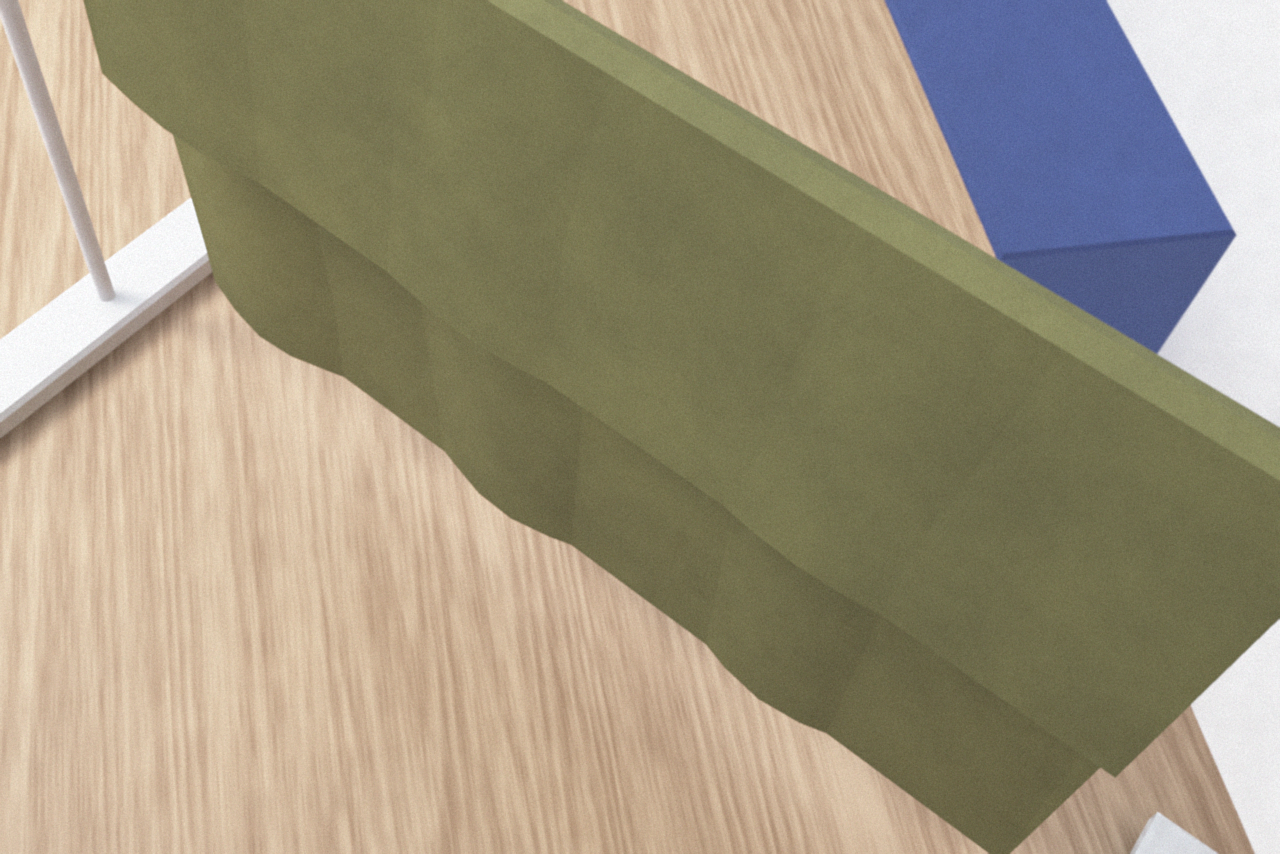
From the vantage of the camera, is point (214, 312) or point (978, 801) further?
point (214, 312)

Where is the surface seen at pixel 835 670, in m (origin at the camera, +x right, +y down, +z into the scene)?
(0.058, 0.072, 0.425)

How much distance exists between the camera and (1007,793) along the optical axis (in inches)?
16.20

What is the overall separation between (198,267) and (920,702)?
35.0 centimetres

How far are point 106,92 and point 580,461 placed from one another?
0.348 meters

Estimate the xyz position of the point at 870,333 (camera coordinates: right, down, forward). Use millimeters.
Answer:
(46, -19, 290)

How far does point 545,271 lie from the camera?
0.347m

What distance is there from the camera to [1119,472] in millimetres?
272

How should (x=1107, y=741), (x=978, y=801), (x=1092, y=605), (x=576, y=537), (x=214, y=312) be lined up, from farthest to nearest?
(x=214, y=312), (x=576, y=537), (x=978, y=801), (x=1107, y=741), (x=1092, y=605)

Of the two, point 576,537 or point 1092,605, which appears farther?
point 576,537

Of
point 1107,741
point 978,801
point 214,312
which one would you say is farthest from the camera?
point 214,312

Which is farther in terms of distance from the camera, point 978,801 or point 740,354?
point 978,801

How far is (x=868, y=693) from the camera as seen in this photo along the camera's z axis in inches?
16.72

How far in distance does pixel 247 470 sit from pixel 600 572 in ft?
0.464

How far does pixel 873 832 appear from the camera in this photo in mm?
499

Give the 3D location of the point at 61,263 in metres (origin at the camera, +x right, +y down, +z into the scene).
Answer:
(-0.240, -0.068, 0.599)

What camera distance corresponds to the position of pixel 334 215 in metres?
0.395

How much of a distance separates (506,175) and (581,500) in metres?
0.154

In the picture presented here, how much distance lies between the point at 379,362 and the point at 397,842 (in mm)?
161

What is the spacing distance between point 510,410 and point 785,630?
10.6cm

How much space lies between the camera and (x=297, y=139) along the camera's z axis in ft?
1.250

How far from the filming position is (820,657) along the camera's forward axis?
0.423 m

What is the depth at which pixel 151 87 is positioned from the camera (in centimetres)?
40.8
